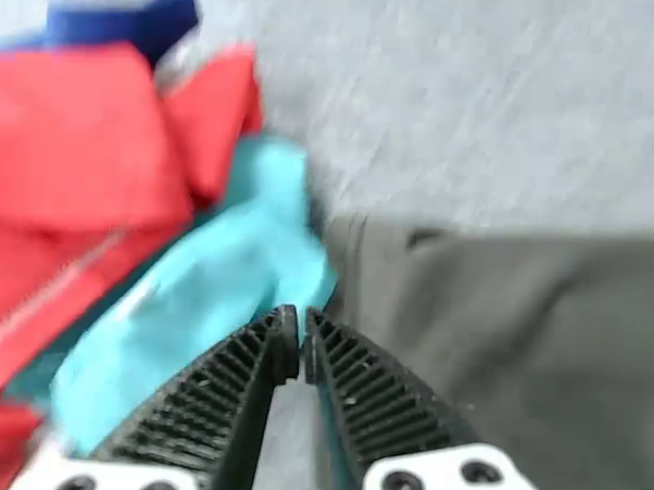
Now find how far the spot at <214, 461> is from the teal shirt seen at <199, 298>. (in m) Roughly 0.116 m.
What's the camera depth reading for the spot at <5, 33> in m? The depth is 0.410 m.
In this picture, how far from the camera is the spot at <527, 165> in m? About 0.280 m from the camera.
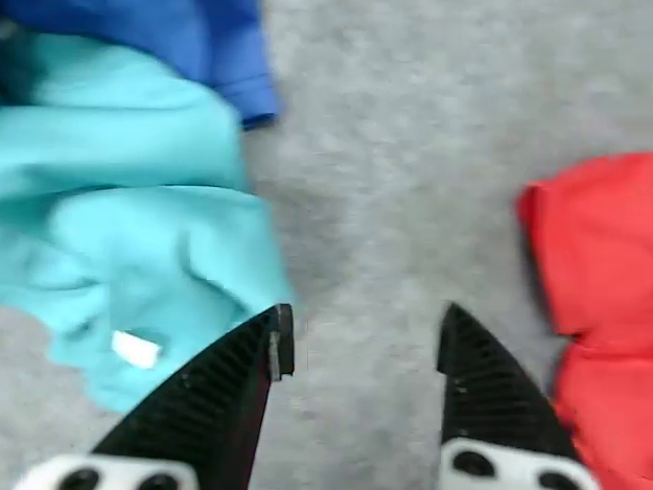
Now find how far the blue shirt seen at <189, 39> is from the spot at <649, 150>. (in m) Roughly 0.235 m.
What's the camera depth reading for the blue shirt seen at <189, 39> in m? The depth is 0.203 m.
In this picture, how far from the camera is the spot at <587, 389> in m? About 0.266 m from the camera.
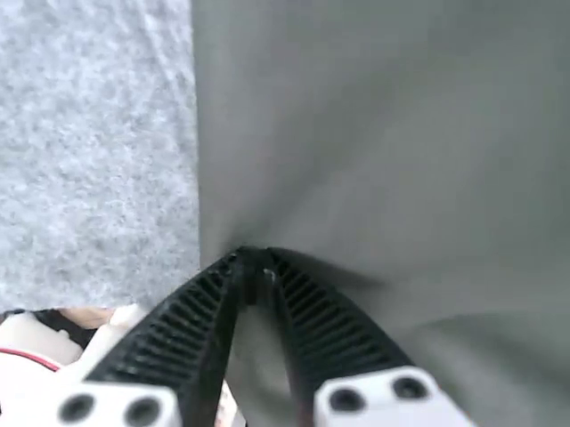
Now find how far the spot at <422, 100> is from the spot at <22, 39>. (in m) Roughly 0.110 m.
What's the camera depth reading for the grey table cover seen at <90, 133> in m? The depth is 0.125 m.
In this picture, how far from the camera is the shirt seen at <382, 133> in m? About 0.108 m from the camera.
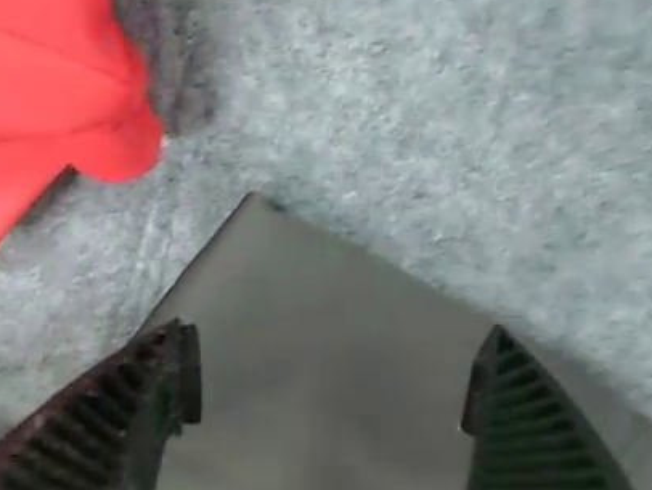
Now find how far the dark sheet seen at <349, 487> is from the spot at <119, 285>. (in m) Roughly 0.107 m.
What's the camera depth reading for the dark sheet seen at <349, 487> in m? The depth is 0.257 m.
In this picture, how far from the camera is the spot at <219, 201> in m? About 0.216 m from the camera.
